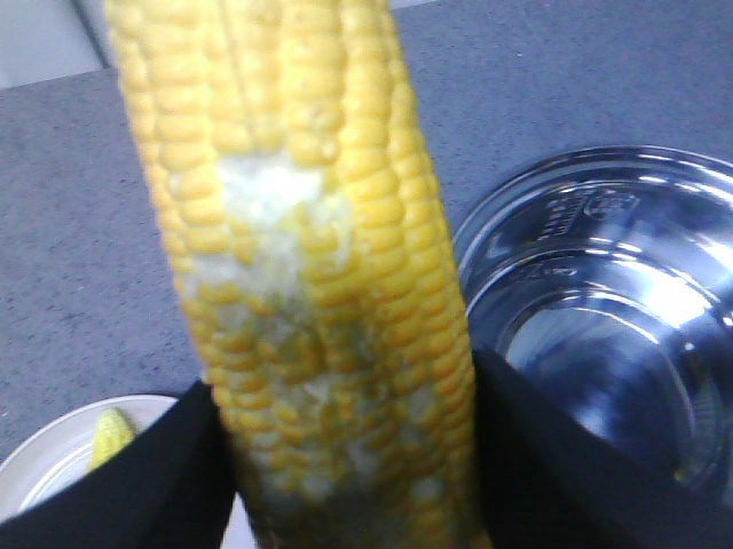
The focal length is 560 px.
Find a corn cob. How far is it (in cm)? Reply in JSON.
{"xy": [273, 119], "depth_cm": 8.7}
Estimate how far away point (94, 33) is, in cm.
52.1
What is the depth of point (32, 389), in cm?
40.4
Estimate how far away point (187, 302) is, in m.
0.10
